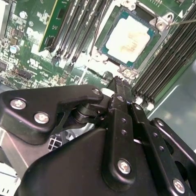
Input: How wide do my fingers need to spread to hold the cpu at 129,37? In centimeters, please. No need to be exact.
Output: Approx. 4 cm
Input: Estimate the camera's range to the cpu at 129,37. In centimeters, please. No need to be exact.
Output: Approx. 19 cm
